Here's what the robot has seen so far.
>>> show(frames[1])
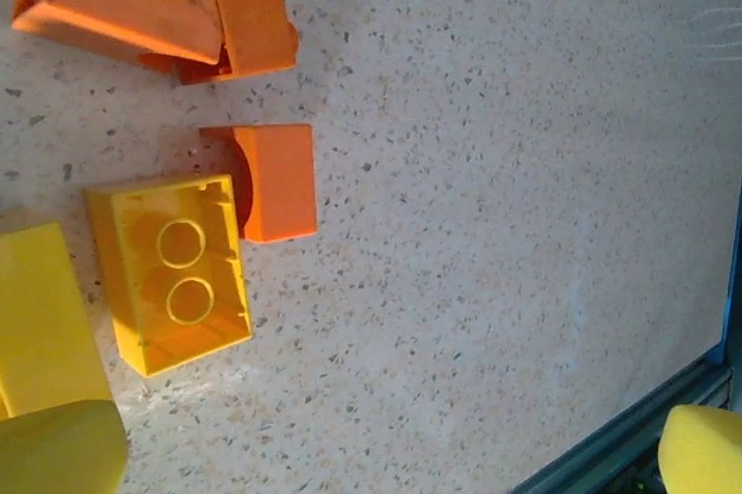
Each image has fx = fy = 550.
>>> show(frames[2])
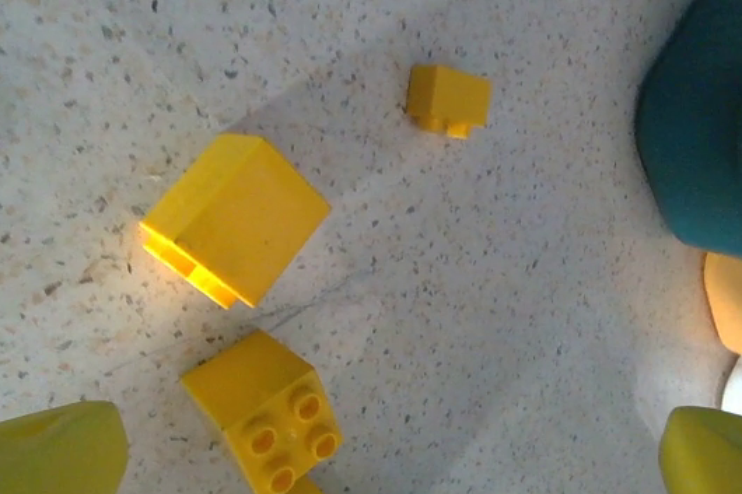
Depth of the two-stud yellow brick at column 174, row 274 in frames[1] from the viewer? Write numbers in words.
Fourteen centimetres.
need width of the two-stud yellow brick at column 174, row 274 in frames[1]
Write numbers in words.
Four centimetres.
